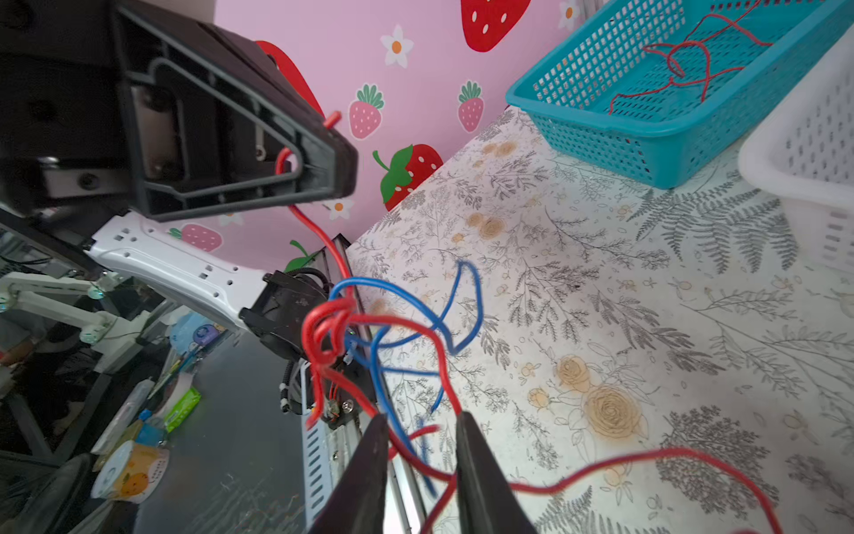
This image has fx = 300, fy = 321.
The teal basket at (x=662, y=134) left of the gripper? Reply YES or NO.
NO
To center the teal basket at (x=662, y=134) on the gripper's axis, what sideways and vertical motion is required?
right: 20.3 cm, then up: 6.3 cm
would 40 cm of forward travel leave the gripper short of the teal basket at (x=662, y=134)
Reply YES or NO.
NO
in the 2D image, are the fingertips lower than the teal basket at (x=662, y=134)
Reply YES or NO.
YES
